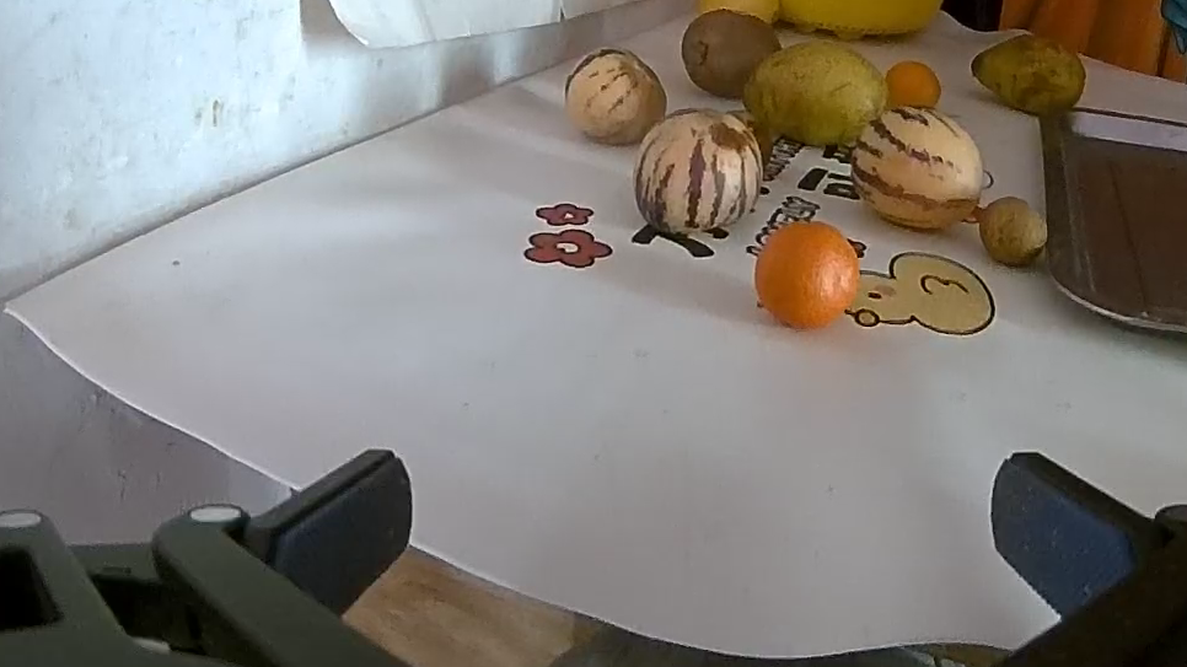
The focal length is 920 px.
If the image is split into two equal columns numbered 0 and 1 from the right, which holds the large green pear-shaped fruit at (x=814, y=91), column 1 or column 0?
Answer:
Column 0.
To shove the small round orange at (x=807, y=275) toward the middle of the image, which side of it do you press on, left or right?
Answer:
Right.
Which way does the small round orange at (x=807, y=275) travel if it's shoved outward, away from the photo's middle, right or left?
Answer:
Right.
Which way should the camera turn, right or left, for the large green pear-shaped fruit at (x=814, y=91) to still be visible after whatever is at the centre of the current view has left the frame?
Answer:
Right.
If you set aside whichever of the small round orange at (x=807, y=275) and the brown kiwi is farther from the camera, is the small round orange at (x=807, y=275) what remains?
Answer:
Yes.
